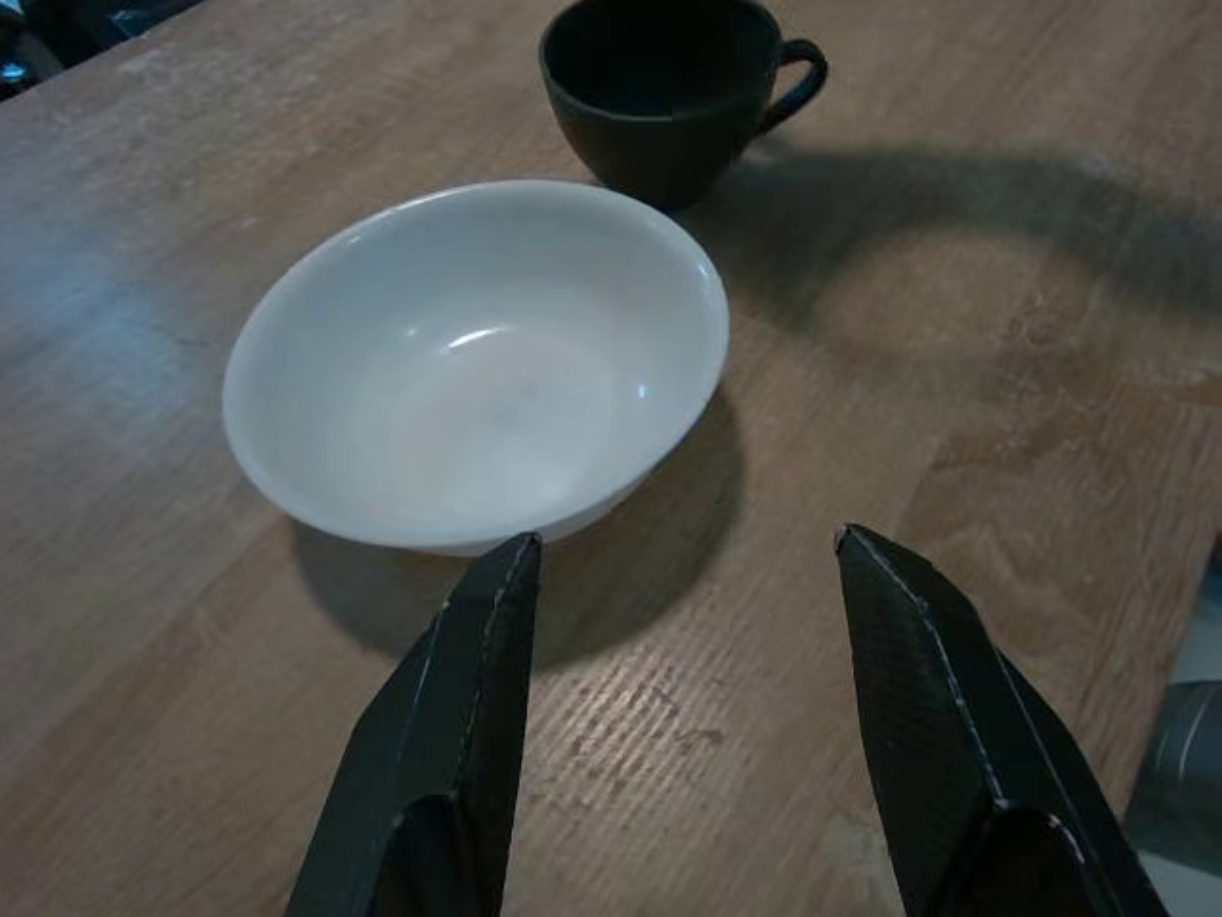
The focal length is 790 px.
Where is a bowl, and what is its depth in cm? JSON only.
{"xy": [478, 365], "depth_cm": 28.5}
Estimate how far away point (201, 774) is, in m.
0.22
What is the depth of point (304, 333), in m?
0.26
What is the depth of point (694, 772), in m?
0.21
